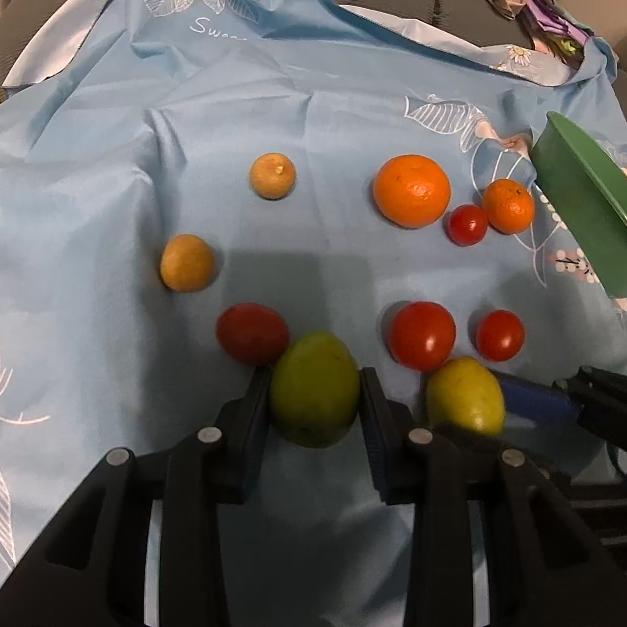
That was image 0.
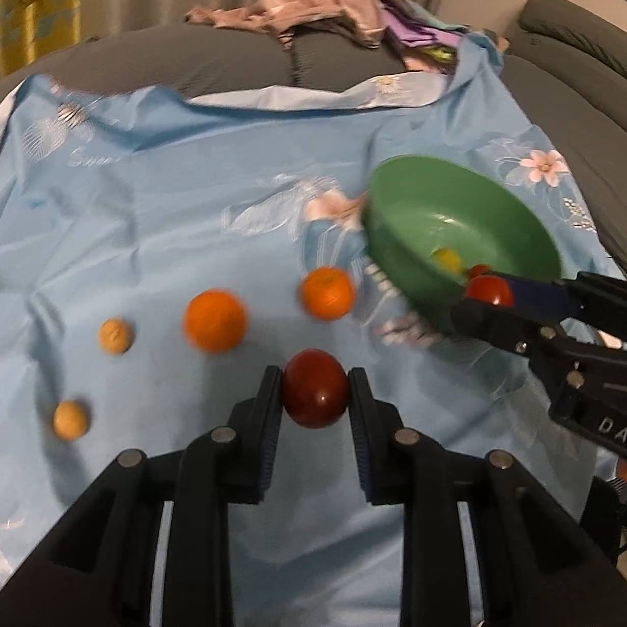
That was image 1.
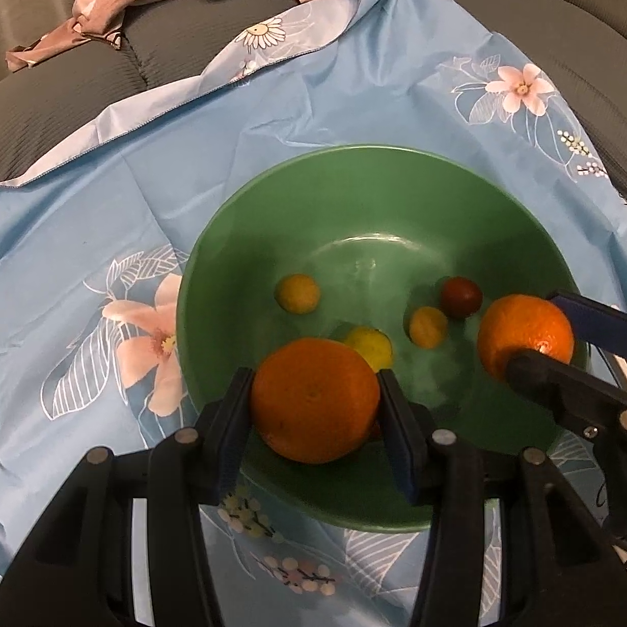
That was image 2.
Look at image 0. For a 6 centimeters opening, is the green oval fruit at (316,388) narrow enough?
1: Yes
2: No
1
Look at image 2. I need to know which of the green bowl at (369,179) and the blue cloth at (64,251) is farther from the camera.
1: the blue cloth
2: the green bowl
1
